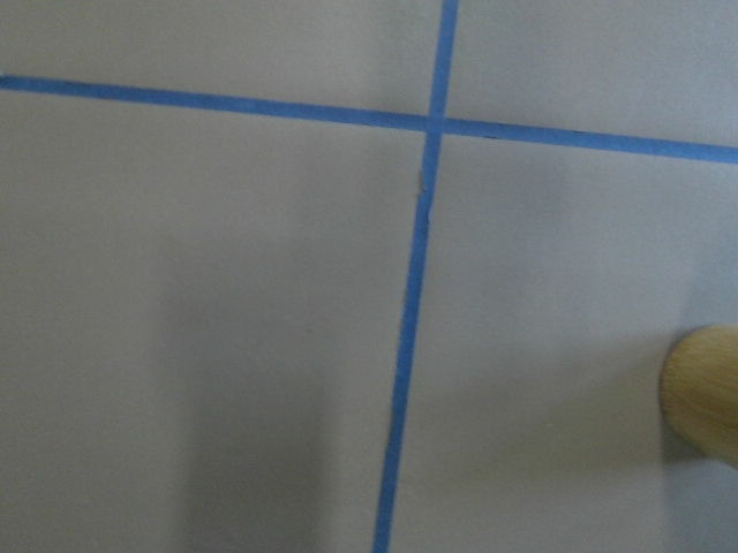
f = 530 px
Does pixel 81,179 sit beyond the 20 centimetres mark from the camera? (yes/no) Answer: Yes.
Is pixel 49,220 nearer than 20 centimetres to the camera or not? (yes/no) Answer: No.
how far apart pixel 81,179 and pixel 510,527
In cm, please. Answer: 35.1 centimetres.
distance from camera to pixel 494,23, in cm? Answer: 33.6 centimetres.
